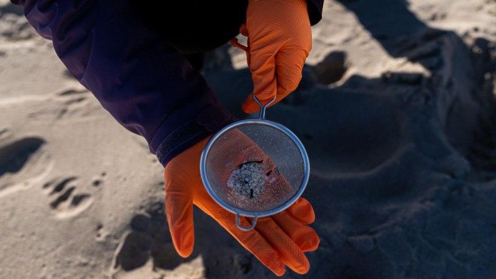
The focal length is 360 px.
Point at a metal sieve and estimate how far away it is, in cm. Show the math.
Pixel: (254, 167)
Edge pixels: (202, 178), (307, 156)
Span in the image = sqrt((307 - 202)**2 + (178 - 156)**2) = 107 px
Actual span ~ 12.7 cm
Depth = focal length * actual span / span in the image = 360 * 12.7 / 107 = 42.7 cm
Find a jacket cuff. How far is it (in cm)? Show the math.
Pixel: (190, 132)
Edge pixels: (154, 153), (227, 111)
Span in the image = sqrt((227 - 154)**2 + (153 - 111)**2) = 84 px
Actual span ~ 9.4 cm
Depth = focal length * actual span / span in the image = 360 * 9.4 / 84 = 40.3 cm
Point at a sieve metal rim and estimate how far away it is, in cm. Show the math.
Pixel: (248, 212)
Edge pixels: (201, 175), (309, 160)
Span in the image = sqrt((309 - 201)**2 + (175 - 160)**2) = 109 px
Actual span ~ 11.8 cm
Depth = focal length * actual span / span in the image = 360 * 11.8 / 109 = 39.0 cm
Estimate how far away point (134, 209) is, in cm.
50.6
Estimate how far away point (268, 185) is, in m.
0.432
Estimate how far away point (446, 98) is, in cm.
58.4
